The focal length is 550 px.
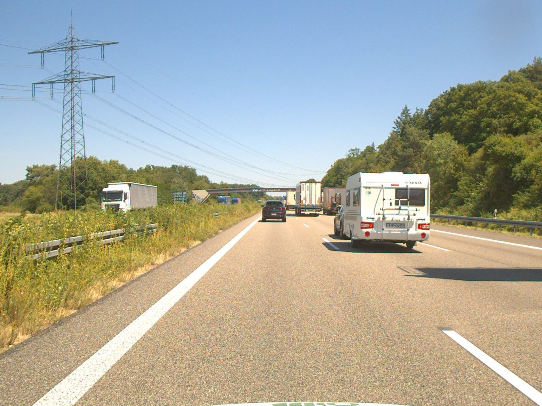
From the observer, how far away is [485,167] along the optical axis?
163ft

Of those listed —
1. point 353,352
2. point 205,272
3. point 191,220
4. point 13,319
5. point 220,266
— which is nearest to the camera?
point 353,352

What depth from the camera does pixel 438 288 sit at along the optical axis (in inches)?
392

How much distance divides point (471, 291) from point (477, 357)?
4298mm

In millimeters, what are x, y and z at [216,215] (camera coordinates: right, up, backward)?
(-3361, -722, -33818)

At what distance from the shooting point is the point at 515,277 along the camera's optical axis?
11.5 m

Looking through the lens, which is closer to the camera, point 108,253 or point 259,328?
point 259,328

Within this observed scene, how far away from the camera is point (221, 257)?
15345mm

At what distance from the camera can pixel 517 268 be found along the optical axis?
13.0m

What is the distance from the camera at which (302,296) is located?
898cm

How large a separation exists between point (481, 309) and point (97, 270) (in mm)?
6397

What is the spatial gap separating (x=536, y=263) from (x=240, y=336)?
35.8 ft

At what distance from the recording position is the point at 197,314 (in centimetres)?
758

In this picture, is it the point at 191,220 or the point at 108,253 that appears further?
the point at 191,220

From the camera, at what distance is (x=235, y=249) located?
1808cm

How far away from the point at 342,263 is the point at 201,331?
8159 mm

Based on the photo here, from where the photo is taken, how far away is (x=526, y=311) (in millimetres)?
7839

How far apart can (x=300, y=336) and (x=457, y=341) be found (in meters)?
1.79

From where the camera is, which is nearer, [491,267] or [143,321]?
[143,321]

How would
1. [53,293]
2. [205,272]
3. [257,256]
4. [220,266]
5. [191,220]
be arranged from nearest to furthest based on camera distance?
[53,293], [205,272], [220,266], [257,256], [191,220]

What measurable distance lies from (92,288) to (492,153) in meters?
37.9

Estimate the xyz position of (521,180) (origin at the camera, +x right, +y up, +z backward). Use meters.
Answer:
(18.91, 1.64, -40.81)

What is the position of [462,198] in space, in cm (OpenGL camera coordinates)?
(1760, 40, -4971)
